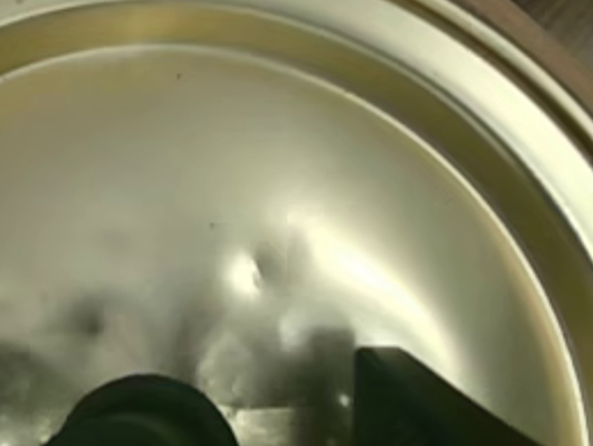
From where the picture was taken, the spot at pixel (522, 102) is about 14.1 centimeters away.
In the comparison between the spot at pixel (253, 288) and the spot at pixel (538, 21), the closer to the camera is the spot at pixel (253, 288).
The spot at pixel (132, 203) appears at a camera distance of 14.0 centimeters.
